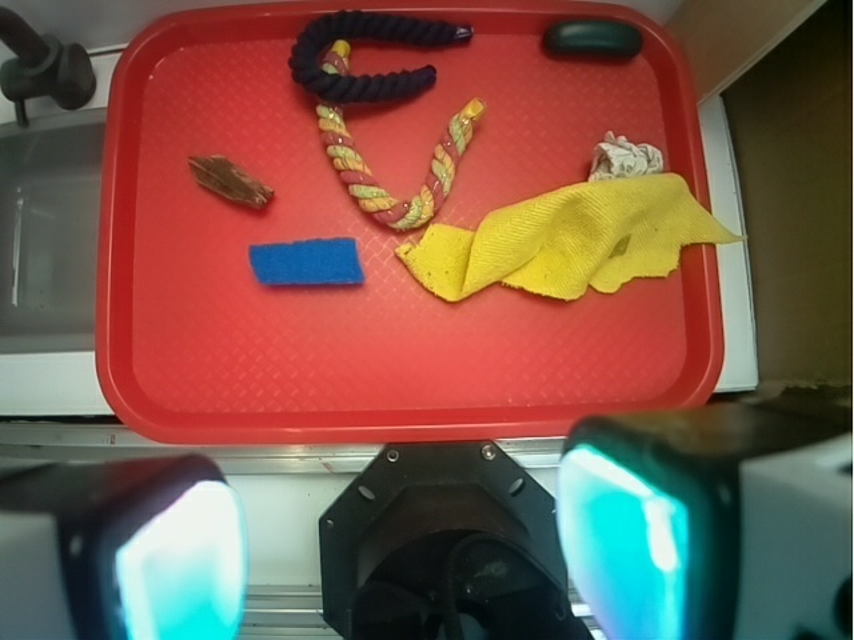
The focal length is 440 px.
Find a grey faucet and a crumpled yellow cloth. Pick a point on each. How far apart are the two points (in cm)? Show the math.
Grey faucet: pixel (42, 68), depth ~ 26.8 cm
Crumpled yellow cloth: pixel (569, 239), depth ~ 28.1 cm
Difference in the image plane ~ 37.4 cm
Depth difference = 28.1 - 26.8 = 1.3 cm
Straight-line distance = sqrt(difference in the image plane**2 + depth difference**2) = sqrt(37.4**2 + 1.3**2) = 37.4 cm
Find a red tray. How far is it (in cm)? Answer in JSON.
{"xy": [399, 387], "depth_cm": 28.6}
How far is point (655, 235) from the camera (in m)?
0.287
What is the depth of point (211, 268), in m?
0.291
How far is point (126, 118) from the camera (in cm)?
28.9
